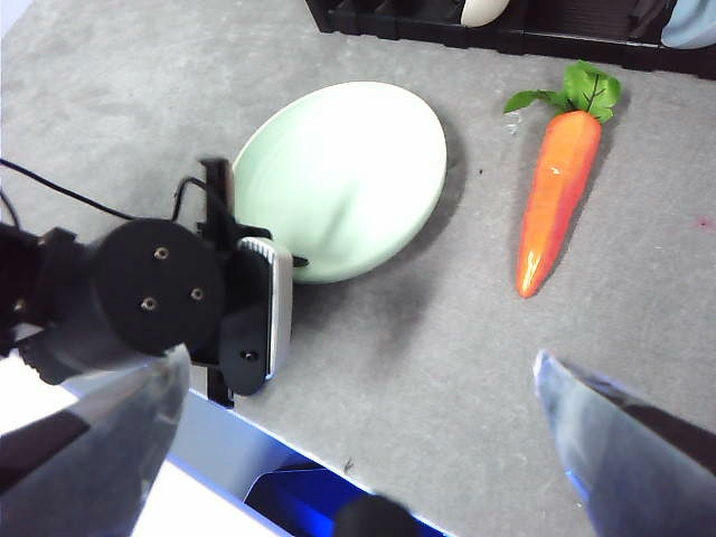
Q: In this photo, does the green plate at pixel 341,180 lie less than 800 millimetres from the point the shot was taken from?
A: yes
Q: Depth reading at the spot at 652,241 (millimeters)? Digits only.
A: 347
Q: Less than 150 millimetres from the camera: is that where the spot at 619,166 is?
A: no
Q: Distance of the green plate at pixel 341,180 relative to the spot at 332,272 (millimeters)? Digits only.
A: 94
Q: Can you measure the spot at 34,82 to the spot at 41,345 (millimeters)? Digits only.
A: 601
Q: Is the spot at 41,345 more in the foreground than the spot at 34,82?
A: yes
